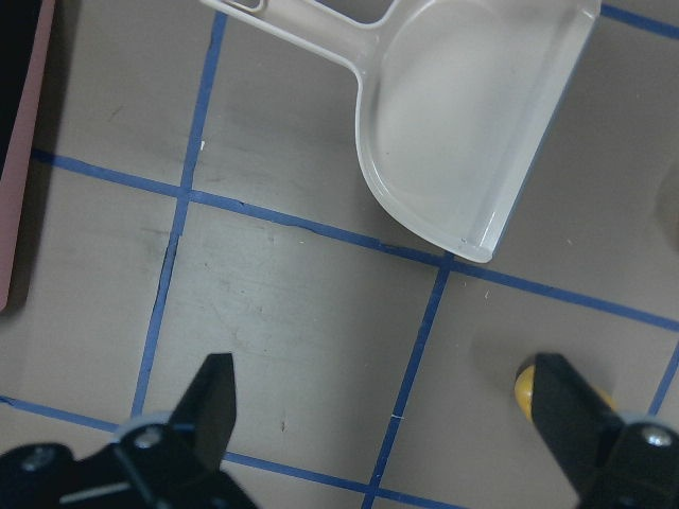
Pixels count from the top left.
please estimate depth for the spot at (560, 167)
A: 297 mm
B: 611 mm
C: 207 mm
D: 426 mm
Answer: D
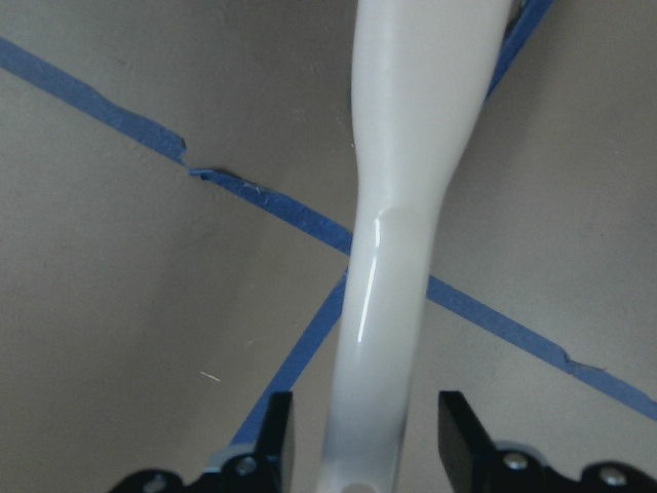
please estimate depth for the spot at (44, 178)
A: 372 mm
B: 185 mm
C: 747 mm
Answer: B
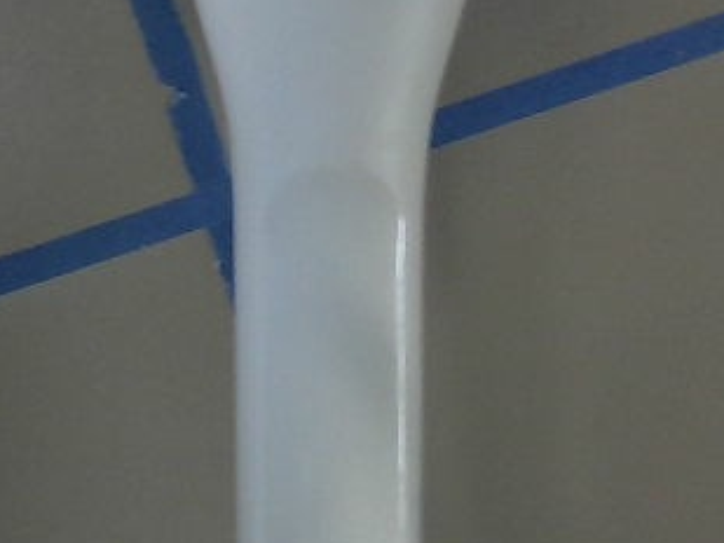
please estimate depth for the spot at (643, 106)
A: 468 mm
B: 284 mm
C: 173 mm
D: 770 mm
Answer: B
